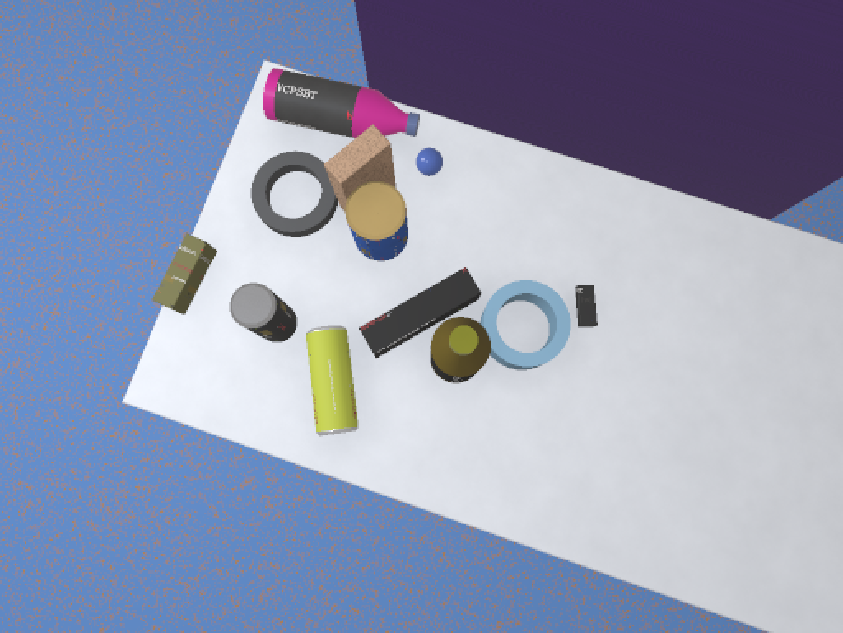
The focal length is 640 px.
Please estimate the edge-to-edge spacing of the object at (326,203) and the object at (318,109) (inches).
1.4 inches

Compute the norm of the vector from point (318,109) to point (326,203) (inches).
4.8 inches

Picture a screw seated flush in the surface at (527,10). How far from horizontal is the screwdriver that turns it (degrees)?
0°

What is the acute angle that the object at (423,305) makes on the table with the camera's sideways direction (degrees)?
30°

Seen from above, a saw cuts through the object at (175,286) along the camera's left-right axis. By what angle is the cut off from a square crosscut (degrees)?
25°

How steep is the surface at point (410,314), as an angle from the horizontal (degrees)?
0°

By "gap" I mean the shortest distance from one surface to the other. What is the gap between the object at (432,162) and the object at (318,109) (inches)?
0.8 inches

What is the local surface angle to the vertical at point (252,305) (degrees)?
90°

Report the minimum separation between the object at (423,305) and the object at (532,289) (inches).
0.5 inches

